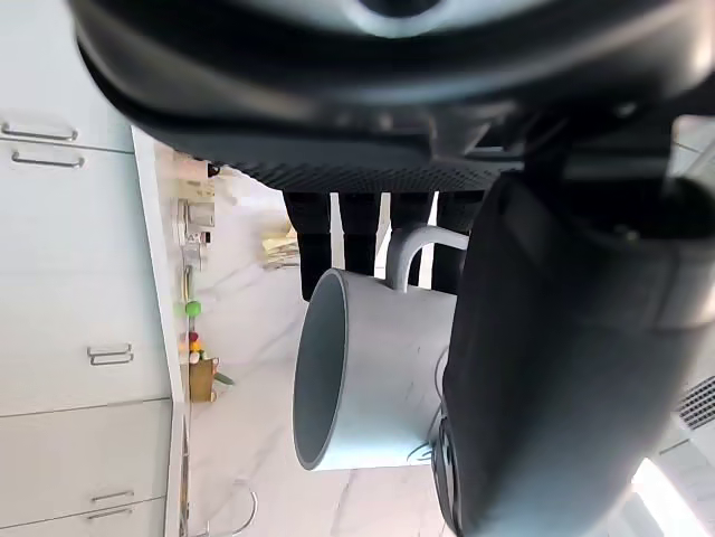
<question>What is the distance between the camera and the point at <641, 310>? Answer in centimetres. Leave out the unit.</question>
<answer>4.5</answer>
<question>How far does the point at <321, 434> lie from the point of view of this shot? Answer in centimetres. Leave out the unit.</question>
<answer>13.7</answer>
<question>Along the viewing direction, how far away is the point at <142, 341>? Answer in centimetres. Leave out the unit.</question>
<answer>129.2</answer>
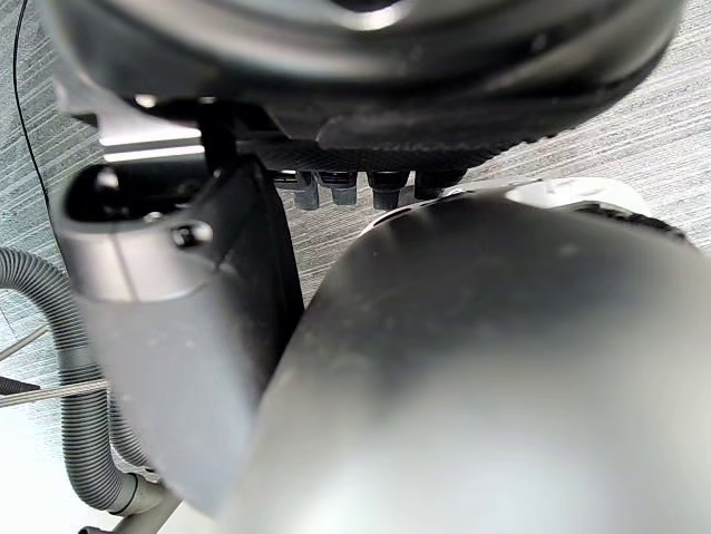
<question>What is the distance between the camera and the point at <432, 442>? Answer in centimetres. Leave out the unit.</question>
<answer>4.7</answer>
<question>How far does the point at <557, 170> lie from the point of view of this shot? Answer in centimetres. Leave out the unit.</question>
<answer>60.1</answer>
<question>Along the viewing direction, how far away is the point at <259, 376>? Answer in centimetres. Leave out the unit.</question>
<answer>6.2</answer>
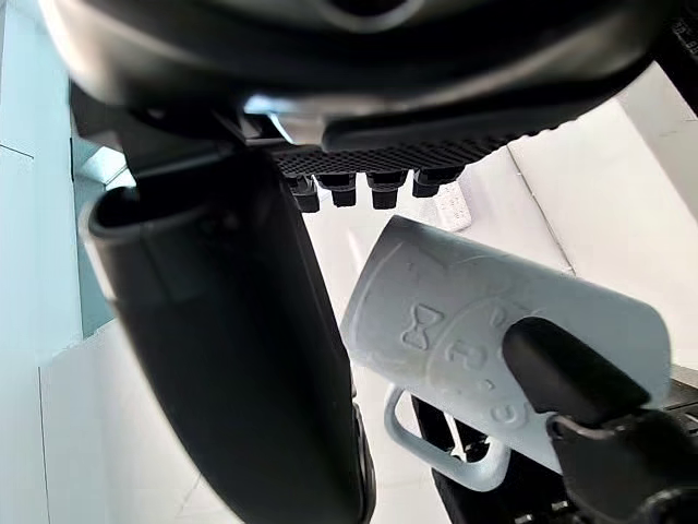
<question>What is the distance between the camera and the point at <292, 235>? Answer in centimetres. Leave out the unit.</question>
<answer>6.3</answer>
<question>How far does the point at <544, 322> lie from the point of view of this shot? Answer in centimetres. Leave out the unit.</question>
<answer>11.2</answer>
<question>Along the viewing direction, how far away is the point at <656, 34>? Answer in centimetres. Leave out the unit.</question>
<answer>4.7</answer>
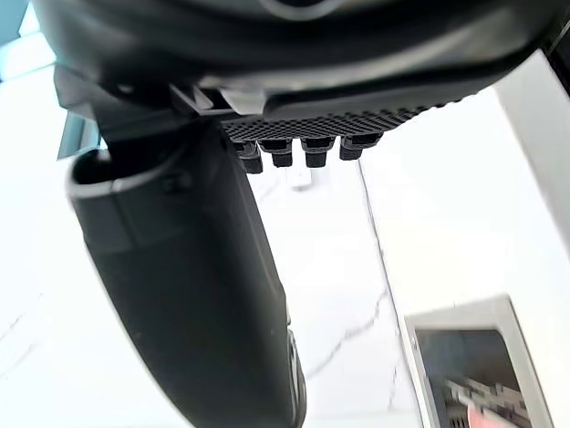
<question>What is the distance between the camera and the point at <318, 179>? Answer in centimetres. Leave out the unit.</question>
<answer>79.0</answer>
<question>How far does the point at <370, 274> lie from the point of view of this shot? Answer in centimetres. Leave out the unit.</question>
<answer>65.7</answer>
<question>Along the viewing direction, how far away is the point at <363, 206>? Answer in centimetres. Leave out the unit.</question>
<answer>72.6</answer>
